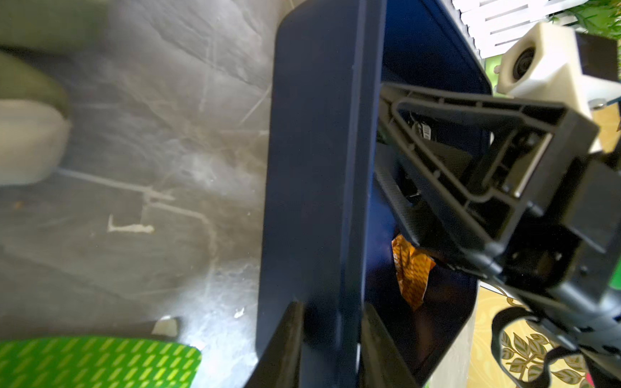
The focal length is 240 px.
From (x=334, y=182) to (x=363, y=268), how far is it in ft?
0.099

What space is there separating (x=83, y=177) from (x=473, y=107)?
0.152 metres

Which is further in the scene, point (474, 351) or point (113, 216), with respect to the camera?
point (474, 351)

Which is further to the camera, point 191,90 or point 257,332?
point 257,332

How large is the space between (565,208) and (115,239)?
0.159m

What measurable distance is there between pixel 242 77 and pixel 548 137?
0.129 m

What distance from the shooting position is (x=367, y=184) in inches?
3.19

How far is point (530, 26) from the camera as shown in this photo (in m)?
0.286

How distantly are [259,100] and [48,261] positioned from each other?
0.291ft

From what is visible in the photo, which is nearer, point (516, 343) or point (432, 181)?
point (432, 181)

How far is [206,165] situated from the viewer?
102 millimetres

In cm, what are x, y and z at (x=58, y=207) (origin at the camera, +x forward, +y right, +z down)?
(7.6, -7.4, 0.4)

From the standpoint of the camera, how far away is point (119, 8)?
0.078 m

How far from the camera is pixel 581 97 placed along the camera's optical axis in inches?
4.41

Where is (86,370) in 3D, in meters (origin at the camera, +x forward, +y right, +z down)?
(0.083, -0.070, 0.051)

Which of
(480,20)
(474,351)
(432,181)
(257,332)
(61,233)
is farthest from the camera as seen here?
(474,351)

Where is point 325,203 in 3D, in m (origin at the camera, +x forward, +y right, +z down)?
(0.092, 0.006, 0.003)

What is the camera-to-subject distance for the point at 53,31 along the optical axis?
0.205 ft

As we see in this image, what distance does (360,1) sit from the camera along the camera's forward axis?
0.270 ft

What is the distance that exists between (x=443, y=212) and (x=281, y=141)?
79 millimetres

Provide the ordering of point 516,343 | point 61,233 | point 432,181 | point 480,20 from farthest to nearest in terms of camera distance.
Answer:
point 516,343 → point 480,20 → point 432,181 → point 61,233

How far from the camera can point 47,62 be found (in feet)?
0.229

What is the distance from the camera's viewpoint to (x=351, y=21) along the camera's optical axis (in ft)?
0.277
